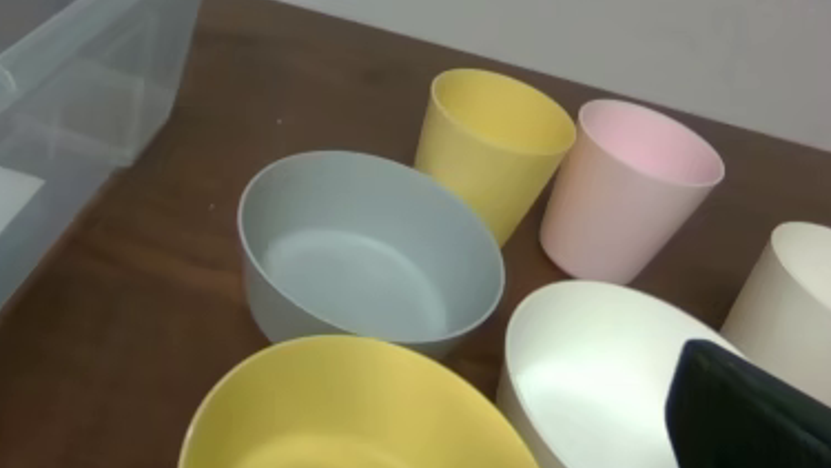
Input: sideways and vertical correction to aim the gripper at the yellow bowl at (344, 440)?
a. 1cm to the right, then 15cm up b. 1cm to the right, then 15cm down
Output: b.
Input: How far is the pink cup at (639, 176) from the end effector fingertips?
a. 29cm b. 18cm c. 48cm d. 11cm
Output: a.
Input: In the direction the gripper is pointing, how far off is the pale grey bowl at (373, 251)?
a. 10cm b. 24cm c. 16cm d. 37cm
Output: b.
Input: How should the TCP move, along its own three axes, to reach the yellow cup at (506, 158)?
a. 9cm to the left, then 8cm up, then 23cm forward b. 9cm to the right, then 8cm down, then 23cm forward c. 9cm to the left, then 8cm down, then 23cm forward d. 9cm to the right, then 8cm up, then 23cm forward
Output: b.
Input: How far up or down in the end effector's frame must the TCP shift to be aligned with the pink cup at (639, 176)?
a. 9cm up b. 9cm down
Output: b.
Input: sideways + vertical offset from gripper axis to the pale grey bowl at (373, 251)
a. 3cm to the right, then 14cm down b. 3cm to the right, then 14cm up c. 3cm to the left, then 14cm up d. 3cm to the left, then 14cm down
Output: a.
